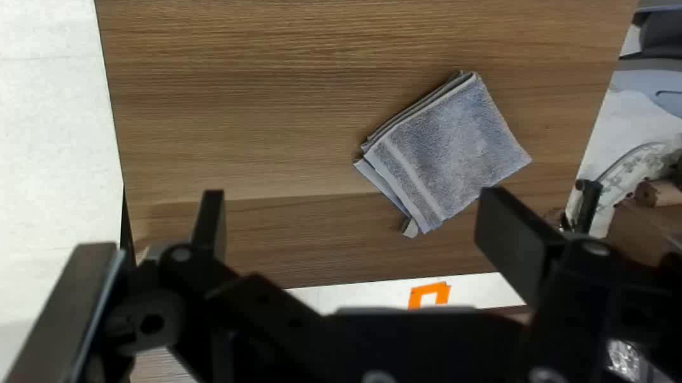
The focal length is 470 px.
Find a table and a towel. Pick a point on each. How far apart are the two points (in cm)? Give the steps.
Table: pixel (262, 83), depth ~ 56.9 cm
Towel: pixel (449, 154), depth ~ 63.6 cm
Difference in the image plane ~ 26.7 cm
Depth difference = 63.6 - 56.9 = 6.7 cm
Distance = sqrt(difference in the image plane**2 + depth difference**2) = sqrt(26.7**2 + 6.7**2) = 27.5 cm
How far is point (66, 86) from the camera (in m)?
1.219
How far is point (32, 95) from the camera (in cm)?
121.8
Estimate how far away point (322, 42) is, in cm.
55.4
